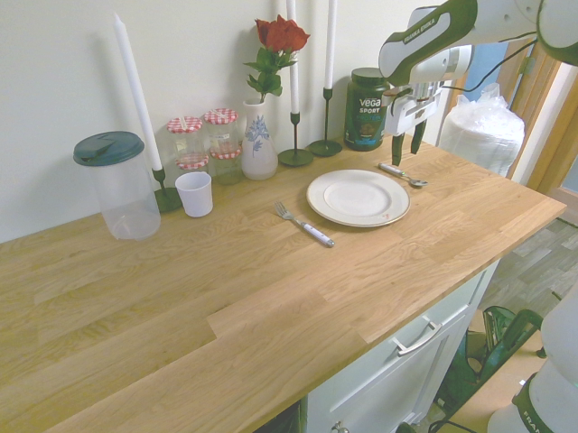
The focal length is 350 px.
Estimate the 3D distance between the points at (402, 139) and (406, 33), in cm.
28.1
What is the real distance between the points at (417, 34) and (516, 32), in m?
0.153
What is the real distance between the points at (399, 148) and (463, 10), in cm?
38.9
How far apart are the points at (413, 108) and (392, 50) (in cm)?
19.9
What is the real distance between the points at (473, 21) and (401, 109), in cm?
28.8
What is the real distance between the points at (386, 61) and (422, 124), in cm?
27.8
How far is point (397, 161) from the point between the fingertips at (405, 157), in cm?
4.9
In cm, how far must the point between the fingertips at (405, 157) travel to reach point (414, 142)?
5.0
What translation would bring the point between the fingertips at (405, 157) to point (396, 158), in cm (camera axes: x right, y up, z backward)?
-3.3, -0.9, 3.9
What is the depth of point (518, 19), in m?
0.462
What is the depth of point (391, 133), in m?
0.811
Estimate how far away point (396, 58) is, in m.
0.650
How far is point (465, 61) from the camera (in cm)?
66.7
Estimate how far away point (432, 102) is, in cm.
87.1
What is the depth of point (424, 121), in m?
0.900
